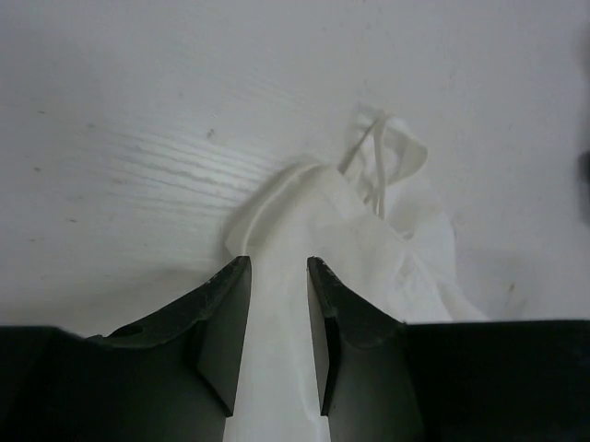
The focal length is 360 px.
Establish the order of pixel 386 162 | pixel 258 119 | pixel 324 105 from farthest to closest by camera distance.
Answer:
pixel 386 162 > pixel 324 105 > pixel 258 119

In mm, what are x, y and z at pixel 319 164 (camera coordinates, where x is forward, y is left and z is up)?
(223, -19, 38)

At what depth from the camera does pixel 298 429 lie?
0.197m

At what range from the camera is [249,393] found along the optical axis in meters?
0.189

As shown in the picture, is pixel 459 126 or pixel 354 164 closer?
pixel 354 164

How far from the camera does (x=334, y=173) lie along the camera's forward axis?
0.217 metres

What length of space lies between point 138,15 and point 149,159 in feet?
0.223

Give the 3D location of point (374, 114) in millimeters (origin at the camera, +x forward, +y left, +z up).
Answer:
(249, -60, 78)

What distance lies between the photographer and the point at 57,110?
151 mm

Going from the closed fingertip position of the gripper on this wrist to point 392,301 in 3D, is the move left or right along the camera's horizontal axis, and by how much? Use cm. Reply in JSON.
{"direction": "right", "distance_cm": 6.8}

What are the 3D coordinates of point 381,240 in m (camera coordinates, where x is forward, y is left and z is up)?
(0.221, -0.057, -0.009)

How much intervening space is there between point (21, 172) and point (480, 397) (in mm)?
174

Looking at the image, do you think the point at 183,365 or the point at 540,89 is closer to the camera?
the point at 183,365

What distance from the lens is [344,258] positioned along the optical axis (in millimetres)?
206

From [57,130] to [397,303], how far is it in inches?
7.92

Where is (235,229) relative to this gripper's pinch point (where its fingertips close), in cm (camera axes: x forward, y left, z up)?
(4.5, 2.4, 1.5)

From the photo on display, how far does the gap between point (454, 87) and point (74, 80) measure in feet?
0.910

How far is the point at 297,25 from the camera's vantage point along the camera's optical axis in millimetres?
214

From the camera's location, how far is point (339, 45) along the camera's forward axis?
232 millimetres

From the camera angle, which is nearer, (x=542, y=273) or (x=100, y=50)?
(x=100, y=50)

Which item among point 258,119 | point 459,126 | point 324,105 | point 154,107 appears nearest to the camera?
point 154,107

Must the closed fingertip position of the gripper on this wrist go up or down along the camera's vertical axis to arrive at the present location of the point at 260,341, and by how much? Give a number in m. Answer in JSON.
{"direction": "down", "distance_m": 0.043}

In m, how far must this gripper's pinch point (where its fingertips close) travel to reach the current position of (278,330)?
0.056

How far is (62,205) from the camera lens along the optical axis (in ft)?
0.501

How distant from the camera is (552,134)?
1.300 ft

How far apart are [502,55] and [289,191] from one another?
0.282 metres

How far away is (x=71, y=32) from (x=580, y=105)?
0.535 metres
